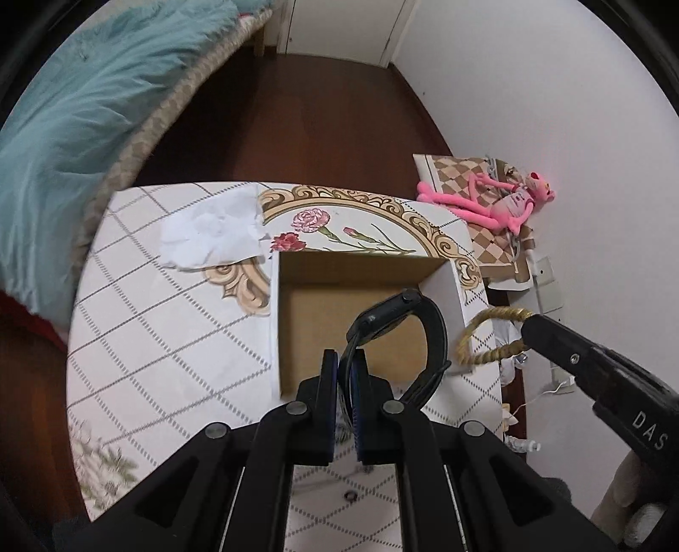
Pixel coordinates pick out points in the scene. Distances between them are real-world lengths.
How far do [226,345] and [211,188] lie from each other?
21.0cm

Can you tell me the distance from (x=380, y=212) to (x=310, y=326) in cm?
18.8

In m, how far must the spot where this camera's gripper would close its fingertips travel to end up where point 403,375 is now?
0.168

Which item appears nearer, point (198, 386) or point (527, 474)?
point (527, 474)

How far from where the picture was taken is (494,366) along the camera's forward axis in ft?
0.994

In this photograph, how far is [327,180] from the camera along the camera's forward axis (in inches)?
37.41

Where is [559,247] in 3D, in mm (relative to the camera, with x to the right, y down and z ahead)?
(684, -127, 594)

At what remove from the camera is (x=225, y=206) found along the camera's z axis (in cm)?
28.4

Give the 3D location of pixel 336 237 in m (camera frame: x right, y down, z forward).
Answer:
(-0.006, -0.062, 0.318)

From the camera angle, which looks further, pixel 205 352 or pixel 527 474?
pixel 205 352

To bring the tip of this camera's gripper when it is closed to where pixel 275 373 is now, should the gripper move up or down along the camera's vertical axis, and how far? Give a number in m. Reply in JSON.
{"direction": "down", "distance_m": 0.027}

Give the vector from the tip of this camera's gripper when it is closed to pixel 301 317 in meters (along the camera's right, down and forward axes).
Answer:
(-0.041, -0.004, 0.138)

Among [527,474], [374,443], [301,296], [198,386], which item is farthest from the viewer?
[301,296]

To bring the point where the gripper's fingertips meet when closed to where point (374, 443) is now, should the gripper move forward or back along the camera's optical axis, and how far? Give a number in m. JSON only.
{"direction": "back", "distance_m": 0.062}

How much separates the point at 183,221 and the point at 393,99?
171.6 cm

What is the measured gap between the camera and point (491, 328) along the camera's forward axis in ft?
1.061

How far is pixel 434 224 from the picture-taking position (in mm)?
368

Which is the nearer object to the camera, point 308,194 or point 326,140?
point 308,194

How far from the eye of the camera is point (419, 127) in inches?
51.15

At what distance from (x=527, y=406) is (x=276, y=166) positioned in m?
1.302

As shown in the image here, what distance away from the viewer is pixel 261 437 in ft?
0.212

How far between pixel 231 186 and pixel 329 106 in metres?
1.212

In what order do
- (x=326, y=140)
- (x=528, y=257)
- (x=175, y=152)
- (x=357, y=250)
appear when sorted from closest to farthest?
(x=357, y=250)
(x=528, y=257)
(x=175, y=152)
(x=326, y=140)

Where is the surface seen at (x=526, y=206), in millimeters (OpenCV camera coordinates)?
(576, -255, 633)

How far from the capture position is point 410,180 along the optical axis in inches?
42.05

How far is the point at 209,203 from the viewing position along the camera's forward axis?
28.3 centimetres

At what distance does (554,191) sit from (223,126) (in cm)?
135.9
